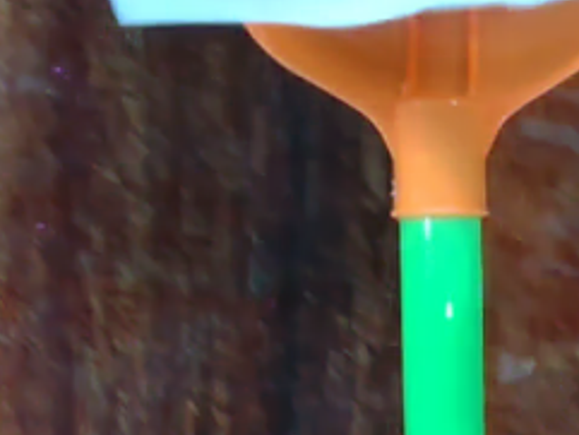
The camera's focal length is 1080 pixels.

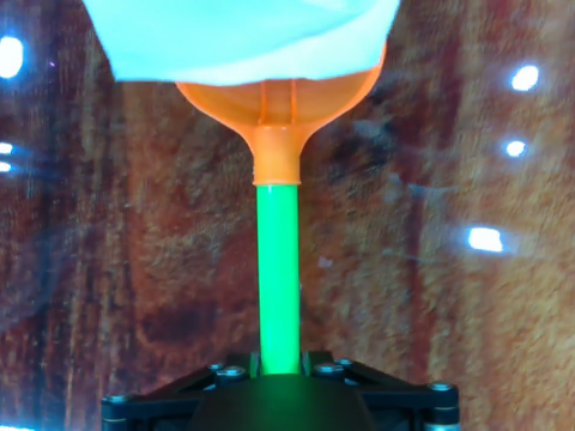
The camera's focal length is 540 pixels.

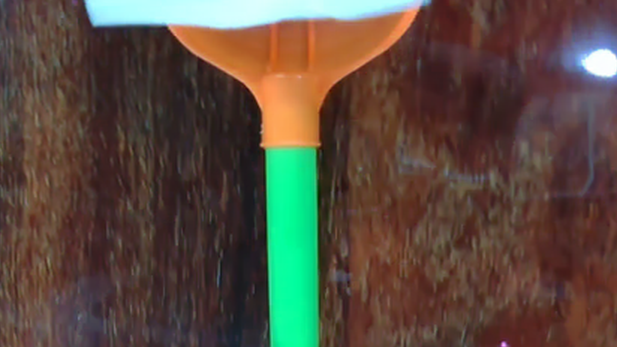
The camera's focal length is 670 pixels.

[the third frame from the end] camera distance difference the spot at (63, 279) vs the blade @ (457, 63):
185 mm
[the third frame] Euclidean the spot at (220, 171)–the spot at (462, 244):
117 mm
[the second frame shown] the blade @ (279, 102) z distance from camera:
170 mm
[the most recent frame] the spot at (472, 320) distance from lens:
322 mm
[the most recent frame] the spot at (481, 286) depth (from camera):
318 mm
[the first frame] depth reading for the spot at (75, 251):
349 mm
